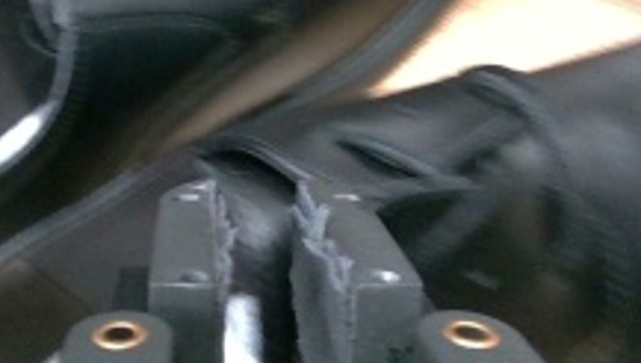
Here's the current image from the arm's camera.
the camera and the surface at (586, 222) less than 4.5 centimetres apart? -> No
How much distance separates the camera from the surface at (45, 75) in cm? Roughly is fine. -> About 21 centimetres
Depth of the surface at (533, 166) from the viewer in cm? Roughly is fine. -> About 10 centimetres
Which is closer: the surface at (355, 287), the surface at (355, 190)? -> The surface at (355, 287)
